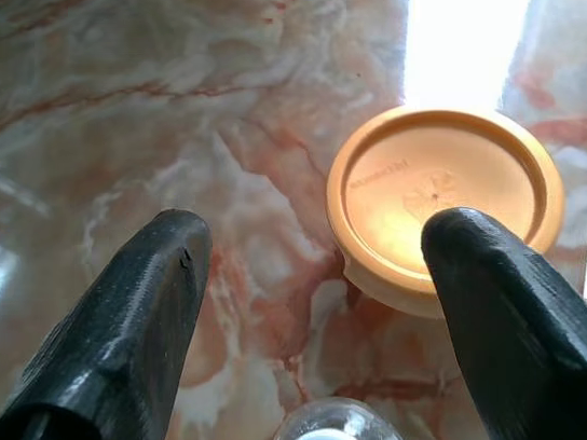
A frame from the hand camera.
farther object (the spot at (345, 117) | the spot at (397, 140)):
spot at (345, 117)
farther object (the spot at (564, 257) | the spot at (67, 56)):
spot at (67, 56)
farther object (the spot at (292, 298) | the spot at (196, 83)):
spot at (196, 83)
the spot at (256, 172) distance to camera (cm):
34.3
the spot at (397, 140) to the spot at (256, 172) straight line (cm):
12.2
range the spot at (67, 56) to the spot at (345, 117) (cm):
32.3
distance between the spot at (564, 257) and the spot at (196, 83) (cm):
32.4
